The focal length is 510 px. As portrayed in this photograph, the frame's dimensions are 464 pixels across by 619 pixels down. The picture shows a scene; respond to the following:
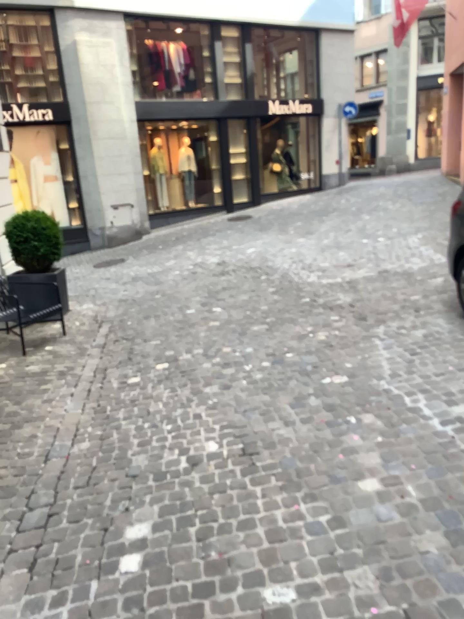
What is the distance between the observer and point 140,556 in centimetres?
212

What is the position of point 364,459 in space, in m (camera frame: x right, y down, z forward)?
(0.68, 0.80, 2.57)

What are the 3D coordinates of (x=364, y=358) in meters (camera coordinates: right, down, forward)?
(1.04, 0.43, 3.91)

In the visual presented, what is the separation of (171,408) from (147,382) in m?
0.63

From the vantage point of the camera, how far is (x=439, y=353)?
3.77 metres

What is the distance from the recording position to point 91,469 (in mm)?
2881

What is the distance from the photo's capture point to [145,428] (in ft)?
10.8

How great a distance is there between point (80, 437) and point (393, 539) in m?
2.07

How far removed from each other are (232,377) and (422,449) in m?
1.65

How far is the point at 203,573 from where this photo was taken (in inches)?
77.8

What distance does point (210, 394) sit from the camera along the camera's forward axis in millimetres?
3646

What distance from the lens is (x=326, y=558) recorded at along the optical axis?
1963mm

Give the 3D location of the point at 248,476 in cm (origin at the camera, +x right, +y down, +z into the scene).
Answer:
(9, 89, 258)

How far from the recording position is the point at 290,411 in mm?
3223

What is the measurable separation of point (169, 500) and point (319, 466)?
0.77 metres

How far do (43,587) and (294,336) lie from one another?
305 centimetres

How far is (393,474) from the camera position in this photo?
241cm

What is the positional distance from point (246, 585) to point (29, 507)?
1.30 m
